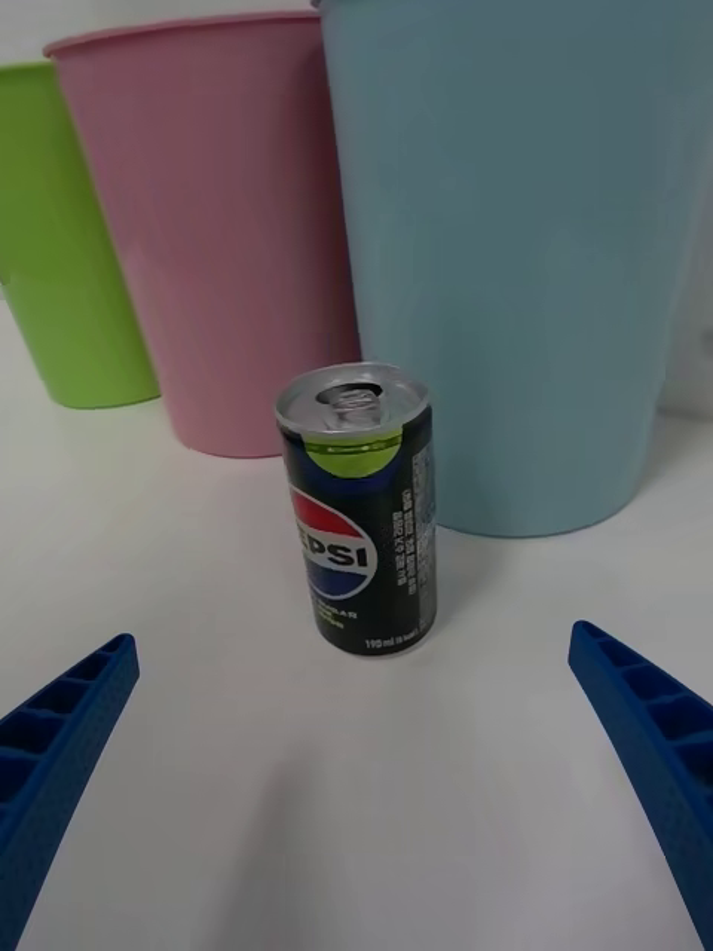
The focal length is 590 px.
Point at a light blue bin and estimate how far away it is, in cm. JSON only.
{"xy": [528, 219], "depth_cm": 20.9}
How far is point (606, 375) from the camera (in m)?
0.244
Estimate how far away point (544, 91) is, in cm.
18.6
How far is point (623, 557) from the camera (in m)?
0.265
